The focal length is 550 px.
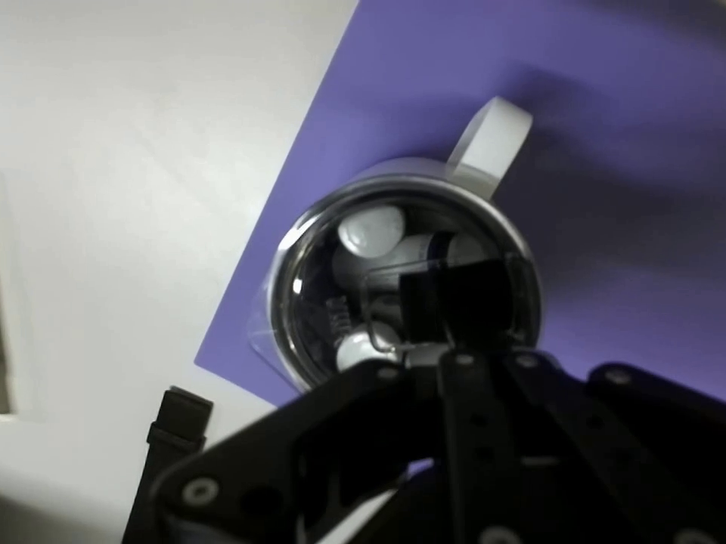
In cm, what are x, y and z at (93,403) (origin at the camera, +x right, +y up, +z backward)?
(-15.2, -7.4, -31.3)

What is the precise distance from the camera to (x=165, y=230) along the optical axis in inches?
11.07

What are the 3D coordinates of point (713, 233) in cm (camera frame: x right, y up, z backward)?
(15.8, 1.8, -25.0)

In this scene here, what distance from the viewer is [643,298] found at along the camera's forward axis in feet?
0.858

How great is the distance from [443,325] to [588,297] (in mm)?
138

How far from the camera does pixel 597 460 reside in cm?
8.8

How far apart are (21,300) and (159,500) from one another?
0.885ft

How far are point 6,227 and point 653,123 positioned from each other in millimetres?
319

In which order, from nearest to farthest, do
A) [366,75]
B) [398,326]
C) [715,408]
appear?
[715,408]
[398,326]
[366,75]

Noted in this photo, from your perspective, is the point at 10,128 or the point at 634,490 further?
the point at 10,128

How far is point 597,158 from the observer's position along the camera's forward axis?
9.75 inches

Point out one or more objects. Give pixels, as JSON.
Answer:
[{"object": "clear round lid", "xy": [310, 303]}, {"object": "transparent slider", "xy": [380, 292]}]

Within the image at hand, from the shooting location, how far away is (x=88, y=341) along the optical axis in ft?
0.994

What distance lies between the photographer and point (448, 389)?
110 mm

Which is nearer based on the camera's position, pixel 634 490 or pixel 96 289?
pixel 634 490

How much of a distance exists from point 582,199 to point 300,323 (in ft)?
0.484

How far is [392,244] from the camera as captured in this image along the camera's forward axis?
0.172m

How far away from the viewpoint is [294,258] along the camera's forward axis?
0.174 meters
